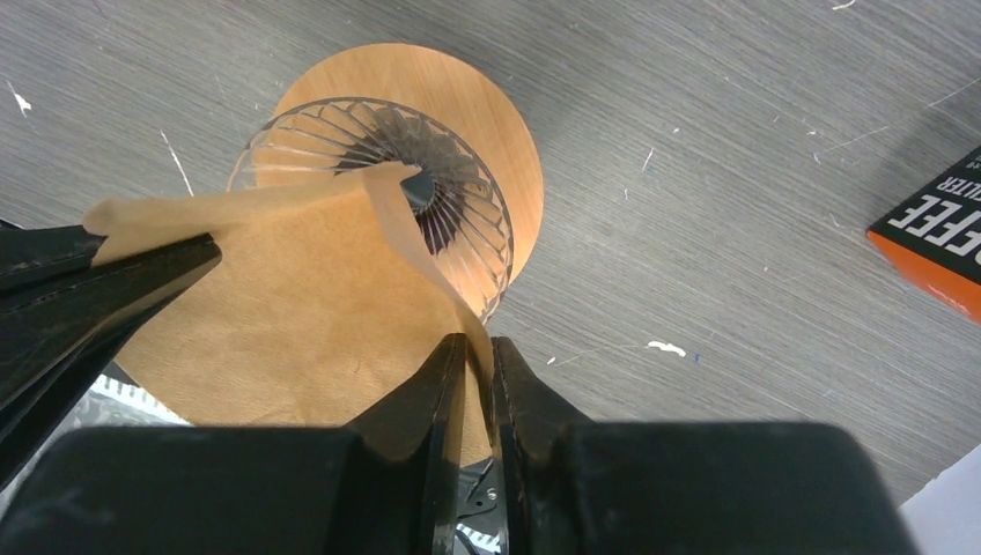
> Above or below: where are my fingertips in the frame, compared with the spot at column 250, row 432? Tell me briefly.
In the frame, the fingertips are above the spot at column 250, row 432.
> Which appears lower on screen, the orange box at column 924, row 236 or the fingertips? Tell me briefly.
The fingertips are lower in the frame.
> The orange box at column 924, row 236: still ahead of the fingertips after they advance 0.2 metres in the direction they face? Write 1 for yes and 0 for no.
0
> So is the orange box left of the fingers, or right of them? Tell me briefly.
Right, judging by the image.
